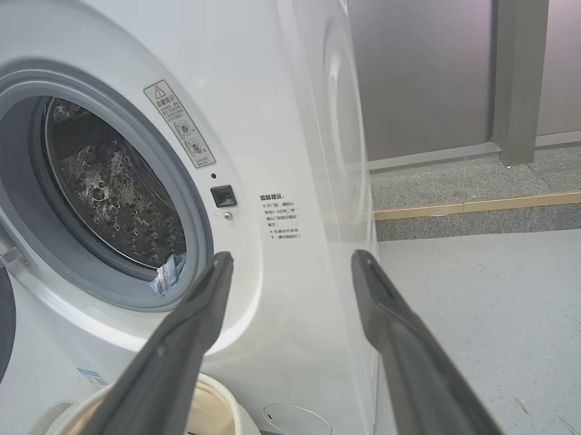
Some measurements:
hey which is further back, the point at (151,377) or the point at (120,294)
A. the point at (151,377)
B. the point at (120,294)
B. the point at (120,294)
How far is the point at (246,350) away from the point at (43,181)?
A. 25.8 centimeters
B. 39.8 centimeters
B. 39.8 centimeters
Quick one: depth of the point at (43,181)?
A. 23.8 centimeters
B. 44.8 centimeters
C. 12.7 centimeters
B. 44.8 centimeters
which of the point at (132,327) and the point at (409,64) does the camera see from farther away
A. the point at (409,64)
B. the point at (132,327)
A. the point at (409,64)
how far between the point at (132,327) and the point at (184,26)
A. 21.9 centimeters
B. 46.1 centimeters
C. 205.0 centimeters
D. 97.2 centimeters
B. 46.1 centimeters
